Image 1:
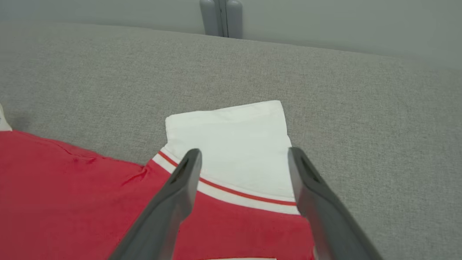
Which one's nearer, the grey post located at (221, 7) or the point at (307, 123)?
point at (307, 123)

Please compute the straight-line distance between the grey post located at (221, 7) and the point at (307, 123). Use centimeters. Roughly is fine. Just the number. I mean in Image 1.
46

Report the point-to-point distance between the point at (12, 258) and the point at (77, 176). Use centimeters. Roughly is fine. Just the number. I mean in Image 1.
9

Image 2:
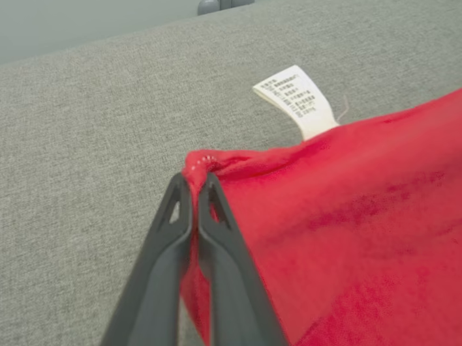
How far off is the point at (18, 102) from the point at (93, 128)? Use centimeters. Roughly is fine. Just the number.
7

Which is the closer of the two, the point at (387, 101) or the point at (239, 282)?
point at (239, 282)

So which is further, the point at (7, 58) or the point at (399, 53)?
point at (7, 58)

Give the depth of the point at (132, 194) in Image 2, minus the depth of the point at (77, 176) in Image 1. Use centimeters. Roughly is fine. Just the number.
-6

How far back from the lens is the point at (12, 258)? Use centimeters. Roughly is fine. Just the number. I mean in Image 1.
19

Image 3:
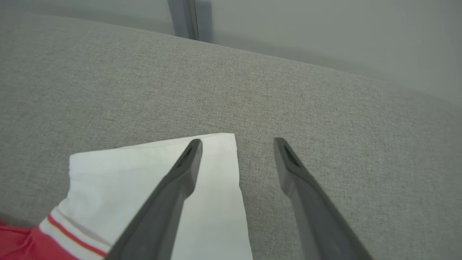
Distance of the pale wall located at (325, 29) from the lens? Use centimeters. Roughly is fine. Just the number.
41

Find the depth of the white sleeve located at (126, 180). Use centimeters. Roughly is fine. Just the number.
14

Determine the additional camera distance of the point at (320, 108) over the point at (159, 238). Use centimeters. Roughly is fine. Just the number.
13

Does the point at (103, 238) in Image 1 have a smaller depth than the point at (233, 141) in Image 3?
No

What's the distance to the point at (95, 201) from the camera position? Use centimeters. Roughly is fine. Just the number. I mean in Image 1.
21

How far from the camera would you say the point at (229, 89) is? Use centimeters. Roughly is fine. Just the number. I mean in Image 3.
18

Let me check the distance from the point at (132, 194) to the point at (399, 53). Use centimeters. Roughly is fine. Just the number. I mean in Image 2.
20

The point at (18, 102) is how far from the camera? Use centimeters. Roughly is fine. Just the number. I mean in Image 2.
20

